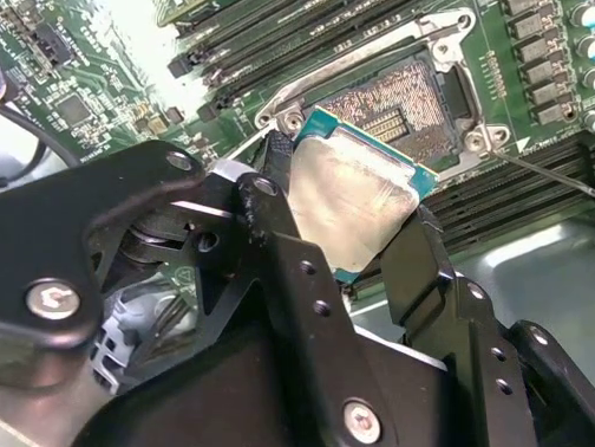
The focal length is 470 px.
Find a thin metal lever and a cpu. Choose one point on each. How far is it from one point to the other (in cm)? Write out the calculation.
Thin metal lever: pixel (566, 180), depth ≈ 22.4 cm
Cpu: pixel (354, 195), depth ≈ 14.2 cm
Offset in the image plane ≈ 11.0 cm
Depth offset = 22.4 − 14.2 = 8.2 cm
Distance = √(offset in the image plane² + depth offset²) = √(11.0² + 8.2²) = 13.7 cm
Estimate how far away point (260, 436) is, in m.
0.06
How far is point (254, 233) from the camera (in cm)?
9.4
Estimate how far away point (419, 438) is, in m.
0.07
